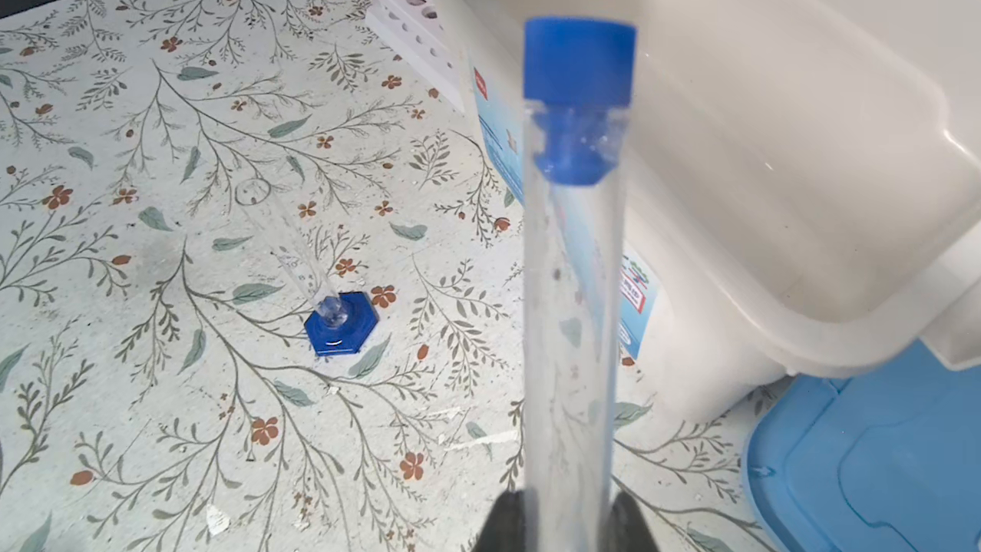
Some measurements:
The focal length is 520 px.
Guess how far the blue lid seen at x=576, y=53 is from the lens. [inches]
2.5 inches.

how long is the thing, the blue lid seen at x=576, y=53
[inches]
0.6 inches.

